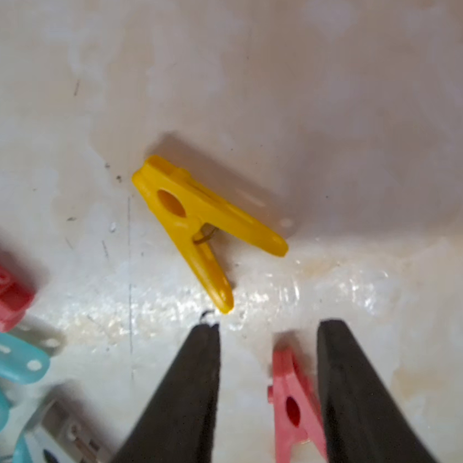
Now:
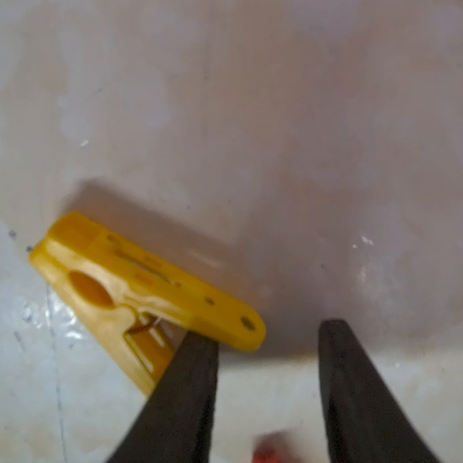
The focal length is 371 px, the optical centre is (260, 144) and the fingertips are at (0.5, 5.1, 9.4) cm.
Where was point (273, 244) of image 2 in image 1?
[292, 178]
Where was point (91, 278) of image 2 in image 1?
[172, 195]
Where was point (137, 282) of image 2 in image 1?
[202, 202]
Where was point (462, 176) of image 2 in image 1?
[428, 131]
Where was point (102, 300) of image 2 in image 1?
[178, 212]
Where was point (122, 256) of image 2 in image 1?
[191, 185]
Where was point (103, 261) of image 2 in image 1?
[180, 185]
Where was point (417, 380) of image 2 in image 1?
[398, 291]
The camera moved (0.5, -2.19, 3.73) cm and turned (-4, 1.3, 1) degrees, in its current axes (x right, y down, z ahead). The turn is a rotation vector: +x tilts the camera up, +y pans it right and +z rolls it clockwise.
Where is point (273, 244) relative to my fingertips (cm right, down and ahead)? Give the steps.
Same point in image 1: (292, 178)
Lens distortion: small
Without the rotation = (292, 178) rotated by (4, -1.3, -1) degrees = (284, 151)
Shift in y = 151 - 244 = -93 px
Pixels from centre = 151 - 144 = 7 px
Depth = (focal length * move down - pixels from centre * move ahead) / shift = (371 * (-2.19) - 7 * 3.73) / (-93) = (-812.49 - 26.11) / (-93) = -838.6 / (-93) = 9.0 cm
Right of the camera = (x - centre x) * depth / focal length = (273 - 260) * 9.0 / 371 = 0.3 cm
Down from the camera = (y - centre y) * depth / focal length = (244 - 144) * 9.0 / 371 = 2.4 cm
Offset = (right, down, depth) - fingertips = (0.3, 2.4, 9.0) - (0.5, 5.1, 9.4) = (-0.2, -2.7, -0.4) cm
Is that point where the fingertips would close? no
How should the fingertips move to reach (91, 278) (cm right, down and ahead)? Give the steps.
Same point in image 1: (172, 195)
Lens distortion: small
Without the rotation = (172, 195) rotated by (4, -1.3, -1) degrees = (164, 171)
Shift in y = 171 - 278 = -107 px
Pixels from centre = 171 - 144 = 27 px
Depth = (focal length * move down - pixels from centre * move ahead) / shift = (371 * (-2.19) - 27 * 3.73) / (-107) = (-812.49 - 100.71) / (-107) = -913.2 / (-107) = 8.5 cm
Right of the camera ~ -3.9 cm
Down from the camera ~ 2.9 cm
Offset = (right, down, depth) - fingertips = (-3.9, 2.9, 8.5) - (0.5, 5.1, 9.4) = (-4.4, -2.2, -0.9) cm
Is that point where the fingertips would close? no
